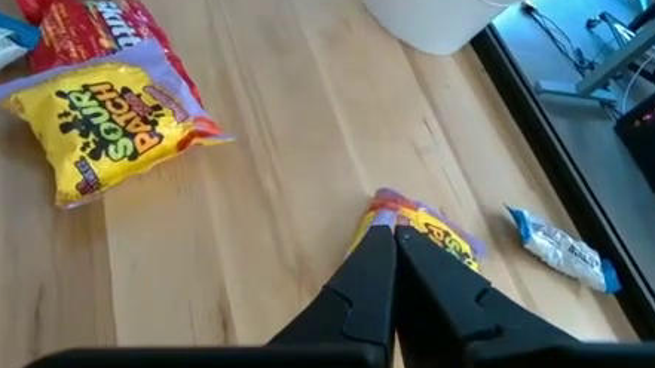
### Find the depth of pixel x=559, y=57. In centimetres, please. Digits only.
273.8

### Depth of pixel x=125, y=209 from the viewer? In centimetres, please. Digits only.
20.7

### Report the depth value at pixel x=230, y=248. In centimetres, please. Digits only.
22.0

